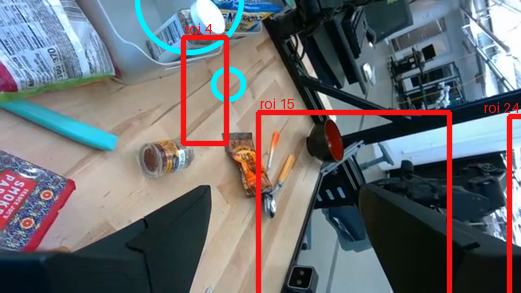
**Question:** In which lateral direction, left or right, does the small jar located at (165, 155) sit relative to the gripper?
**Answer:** That's left.

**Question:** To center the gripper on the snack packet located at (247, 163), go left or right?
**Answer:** left

